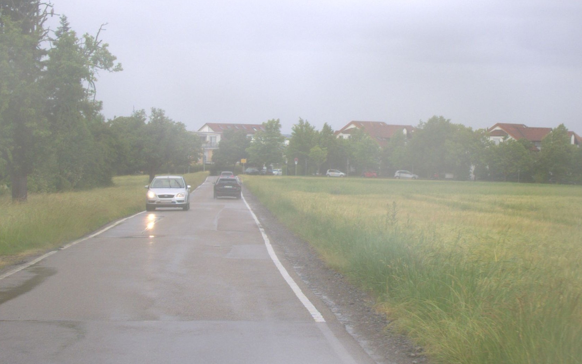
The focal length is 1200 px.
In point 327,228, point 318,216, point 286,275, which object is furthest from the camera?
point 318,216

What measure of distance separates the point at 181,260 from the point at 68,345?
10.3m

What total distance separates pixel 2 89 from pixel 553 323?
40.4 metres

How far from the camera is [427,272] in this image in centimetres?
1457

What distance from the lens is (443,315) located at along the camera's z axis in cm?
1057

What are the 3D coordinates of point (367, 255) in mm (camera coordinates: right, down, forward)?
(1061, 1012, 16693)

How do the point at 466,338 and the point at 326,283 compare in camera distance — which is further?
the point at 326,283

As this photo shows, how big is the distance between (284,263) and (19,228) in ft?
32.4

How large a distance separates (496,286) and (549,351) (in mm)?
2923

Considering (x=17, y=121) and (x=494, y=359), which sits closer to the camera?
(x=494, y=359)

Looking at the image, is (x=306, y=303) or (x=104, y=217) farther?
(x=104, y=217)

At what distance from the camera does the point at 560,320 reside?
27.2ft

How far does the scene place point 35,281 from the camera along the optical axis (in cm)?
1748

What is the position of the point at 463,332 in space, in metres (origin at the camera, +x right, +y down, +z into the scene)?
(1.36, 1.17, 9.43)

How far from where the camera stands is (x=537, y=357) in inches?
303

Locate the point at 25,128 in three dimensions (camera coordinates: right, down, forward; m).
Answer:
(-9.78, -1.94, 44.01)

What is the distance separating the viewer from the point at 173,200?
50531mm

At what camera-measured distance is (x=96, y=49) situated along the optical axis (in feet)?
153

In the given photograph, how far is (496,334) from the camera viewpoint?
840 cm

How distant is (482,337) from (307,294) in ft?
22.5

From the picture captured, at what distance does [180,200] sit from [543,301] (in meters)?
42.4

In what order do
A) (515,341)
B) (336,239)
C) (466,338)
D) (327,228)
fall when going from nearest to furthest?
(515,341), (466,338), (336,239), (327,228)

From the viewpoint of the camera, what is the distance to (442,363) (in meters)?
8.65
